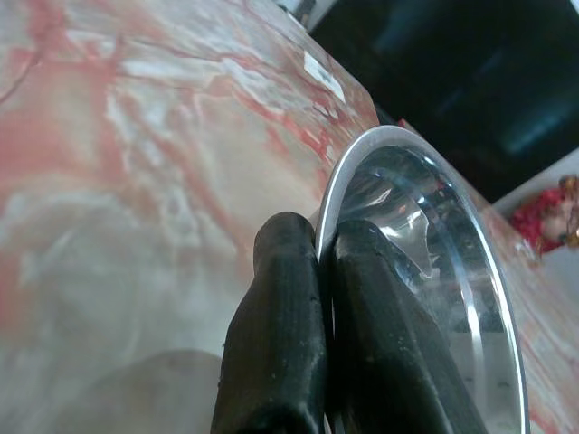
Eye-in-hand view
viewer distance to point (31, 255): 149 mm
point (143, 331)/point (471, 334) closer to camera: point (143, 331)
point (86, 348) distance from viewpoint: 142 mm
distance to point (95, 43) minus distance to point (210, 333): 87 mm
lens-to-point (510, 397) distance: 168 mm
